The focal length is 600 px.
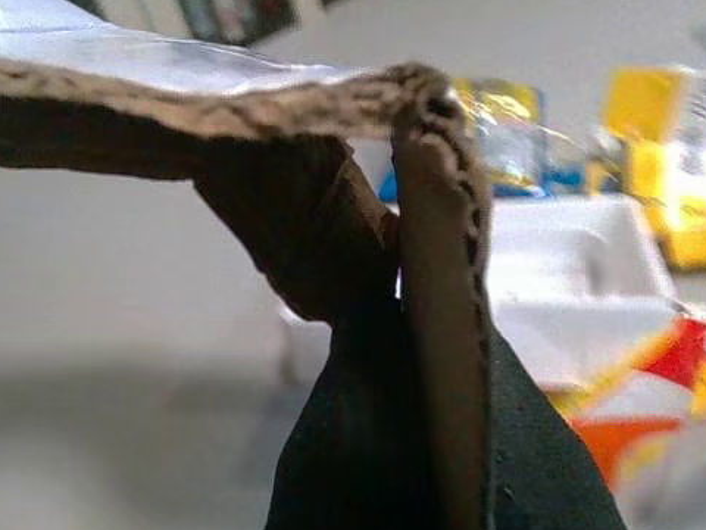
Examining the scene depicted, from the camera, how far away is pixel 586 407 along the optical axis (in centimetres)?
19.3

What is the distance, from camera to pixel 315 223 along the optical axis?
8.0 cm

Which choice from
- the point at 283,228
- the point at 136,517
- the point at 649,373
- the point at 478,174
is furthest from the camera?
the point at 136,517

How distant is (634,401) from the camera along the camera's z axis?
18.8cm

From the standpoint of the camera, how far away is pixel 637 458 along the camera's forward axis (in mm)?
185

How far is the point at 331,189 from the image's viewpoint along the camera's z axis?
0.258 ft

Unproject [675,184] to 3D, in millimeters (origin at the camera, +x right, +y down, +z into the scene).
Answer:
(159, -39, 290)

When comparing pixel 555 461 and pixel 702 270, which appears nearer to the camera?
pixel 555 461

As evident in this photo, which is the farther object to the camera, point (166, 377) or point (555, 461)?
point (166, 377)

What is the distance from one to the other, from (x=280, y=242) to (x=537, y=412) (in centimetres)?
3.9

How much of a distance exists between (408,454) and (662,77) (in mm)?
304

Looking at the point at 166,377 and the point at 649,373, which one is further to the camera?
the point at 166,377

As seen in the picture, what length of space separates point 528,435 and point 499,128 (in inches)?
11.49

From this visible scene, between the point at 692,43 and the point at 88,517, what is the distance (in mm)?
505

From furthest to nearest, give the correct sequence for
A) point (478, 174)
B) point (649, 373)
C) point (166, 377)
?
1. point (166, 377)
2. point (649, 373)
3. point (478, 174)

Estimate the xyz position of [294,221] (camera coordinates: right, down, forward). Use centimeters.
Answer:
(-0.8, -0.6, 7.9)

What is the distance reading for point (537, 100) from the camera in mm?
351

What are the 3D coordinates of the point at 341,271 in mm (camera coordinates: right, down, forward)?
(-2, 1, 84)

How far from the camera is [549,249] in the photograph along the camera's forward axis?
28.7cm

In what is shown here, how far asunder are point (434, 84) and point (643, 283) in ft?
0.667

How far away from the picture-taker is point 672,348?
19.7 centimetres

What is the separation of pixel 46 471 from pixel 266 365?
0.112m

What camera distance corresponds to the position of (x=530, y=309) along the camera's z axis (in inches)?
8.28
